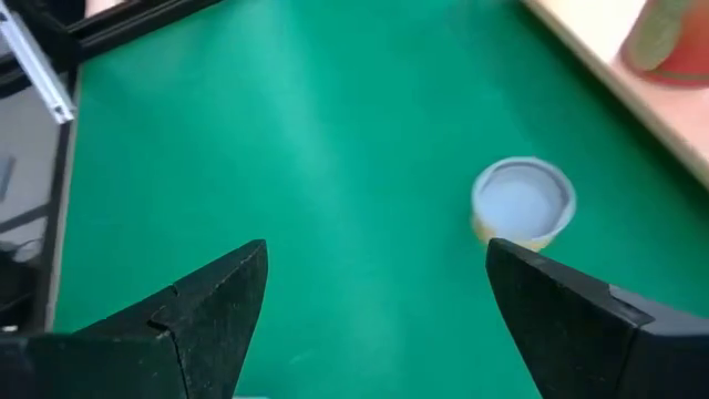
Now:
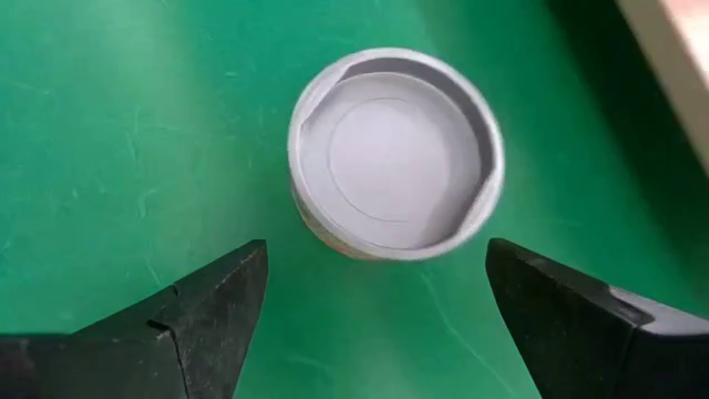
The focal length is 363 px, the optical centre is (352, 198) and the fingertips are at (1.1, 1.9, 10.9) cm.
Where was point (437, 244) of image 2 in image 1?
[544, 235]
